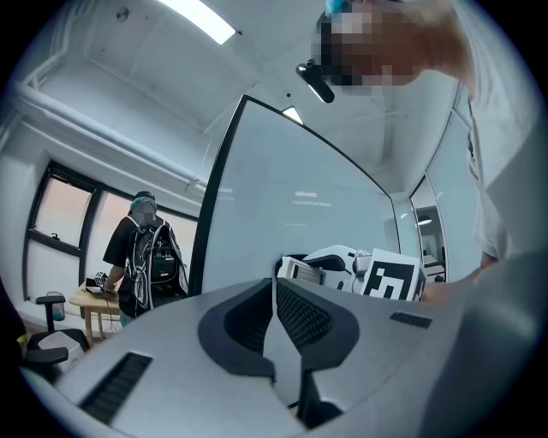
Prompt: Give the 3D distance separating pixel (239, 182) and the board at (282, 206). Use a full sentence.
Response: The actual distance between pixel (239, 182) and the board at (282, 206) is close to 10.0 centimeters.

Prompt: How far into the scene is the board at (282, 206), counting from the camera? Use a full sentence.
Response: Relative to the camera, the board at (282, 206) sits at a depth of 27.2 centimeters.

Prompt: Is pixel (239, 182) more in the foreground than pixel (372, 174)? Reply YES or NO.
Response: YES.

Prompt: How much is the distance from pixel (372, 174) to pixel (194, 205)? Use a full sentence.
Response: Taking depth into account, pixel (372, 174) and pixel (194, 205) are 364.2 centimeters apart.

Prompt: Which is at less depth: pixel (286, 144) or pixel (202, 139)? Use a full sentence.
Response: Of pixel (286, 144) and pixel (202, 139), nearest the camera position is pixel (286, 144).

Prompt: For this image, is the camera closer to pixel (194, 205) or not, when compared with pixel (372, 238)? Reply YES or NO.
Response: NO.

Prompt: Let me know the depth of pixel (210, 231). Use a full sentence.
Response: The z-distance from the camera to pixel (210, 231) is 19.4 centimeters.

